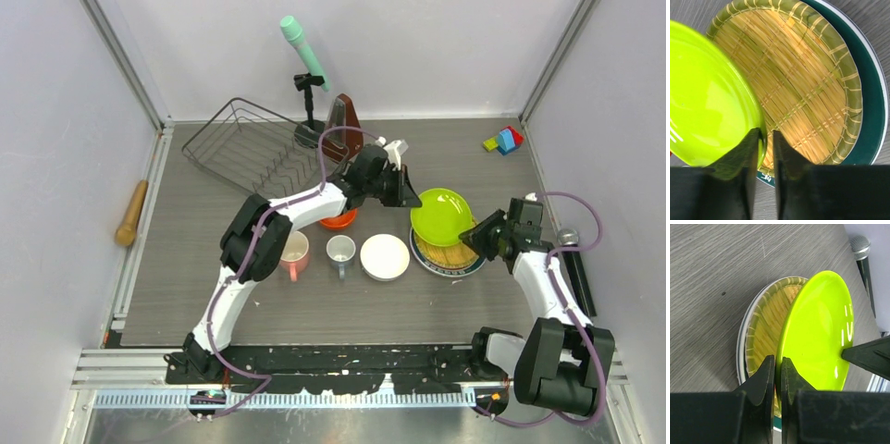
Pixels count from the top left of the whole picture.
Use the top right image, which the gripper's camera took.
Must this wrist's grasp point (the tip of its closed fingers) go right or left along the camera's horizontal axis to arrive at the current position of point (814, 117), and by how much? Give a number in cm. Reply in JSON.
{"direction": "right", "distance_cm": 4.1}

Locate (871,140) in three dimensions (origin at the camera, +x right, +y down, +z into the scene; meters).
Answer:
(0.068, 0.023, 0.152)

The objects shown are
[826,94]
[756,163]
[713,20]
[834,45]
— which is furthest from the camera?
[713,20]

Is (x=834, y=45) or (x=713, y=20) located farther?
(x=713, y=20)

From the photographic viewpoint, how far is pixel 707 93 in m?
0.168

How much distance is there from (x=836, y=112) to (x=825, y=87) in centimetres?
2.1

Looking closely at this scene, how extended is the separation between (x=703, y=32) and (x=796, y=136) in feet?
0.586

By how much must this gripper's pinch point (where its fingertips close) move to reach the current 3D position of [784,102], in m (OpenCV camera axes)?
(0.016, -0.025, 0.042)

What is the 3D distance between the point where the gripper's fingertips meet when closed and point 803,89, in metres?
0.053

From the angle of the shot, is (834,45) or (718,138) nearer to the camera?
(834,45)

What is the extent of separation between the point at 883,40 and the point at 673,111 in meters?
0.197

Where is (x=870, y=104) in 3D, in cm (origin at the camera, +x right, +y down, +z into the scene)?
(6.3, -0.4, 14.3)

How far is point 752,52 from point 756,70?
0.018m

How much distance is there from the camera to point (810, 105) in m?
0.174

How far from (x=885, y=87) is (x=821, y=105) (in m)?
0.049

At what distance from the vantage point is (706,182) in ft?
0.119

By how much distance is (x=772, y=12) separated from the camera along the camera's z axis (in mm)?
154

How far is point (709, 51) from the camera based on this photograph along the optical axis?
0.132m

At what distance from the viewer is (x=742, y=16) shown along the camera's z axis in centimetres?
17.0

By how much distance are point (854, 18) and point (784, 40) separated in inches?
2.19

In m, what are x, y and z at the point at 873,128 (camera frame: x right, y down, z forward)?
(0.068, 0.013, 0.148)

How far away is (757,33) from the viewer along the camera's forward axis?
0.174m

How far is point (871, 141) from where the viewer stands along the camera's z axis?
152 mm

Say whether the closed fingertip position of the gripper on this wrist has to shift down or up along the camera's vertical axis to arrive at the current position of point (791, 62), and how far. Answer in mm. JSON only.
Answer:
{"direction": "up", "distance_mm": 58}

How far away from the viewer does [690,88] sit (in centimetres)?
17.1

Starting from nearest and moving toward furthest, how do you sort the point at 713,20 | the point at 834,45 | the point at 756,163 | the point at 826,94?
the point at 756,163 → the point at 834,45 → the point at 826,94 → the point at 713,20

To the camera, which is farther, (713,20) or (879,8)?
(713,20)
